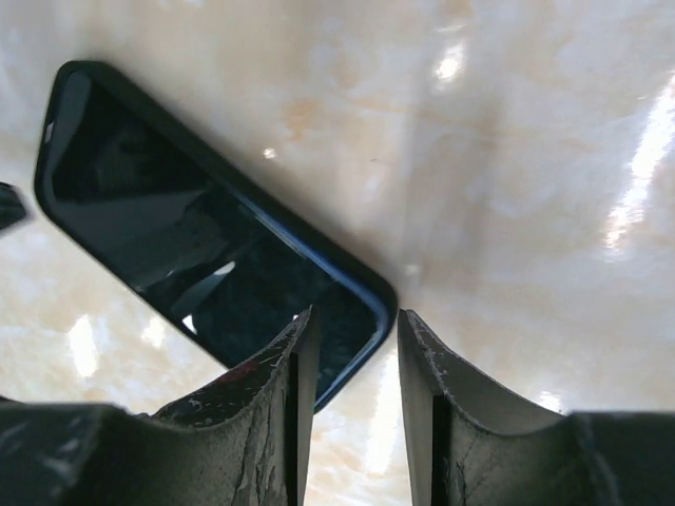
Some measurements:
Operator: Tell me the distance between the spot at pixel (466, 146) and the spot at pixel (269, 229). In centimeters, please. Answer in JSON.
Robot: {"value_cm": 7.3}
Operator: Quick one: depth of the spot at pixel (571, 26)? In centimeters, please. Answer in JSON.
Robot: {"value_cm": 11.6}
Operator: Between the spot at pixel (571, 26) and the spot at pixel (446, 420), how far is it? In centimeters, please. Answer in JSON.
Robot: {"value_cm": 10.8}
Operator: does the spot at pixel (269, 229) exceed 9.2 centimeters in distance from the camera
Answer in JSON.
Robot: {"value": true}
Operator: Given 31 centimeters, is the spot at pixel (466, 146) nearer the camera than that? Answer in JSON.
Robot: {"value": true}
Operator: How far into the scene is the spot at pixel (192, 419), counting from the camera? In centimeters, please. Answer in JSON.
Robot: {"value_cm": 6.7}
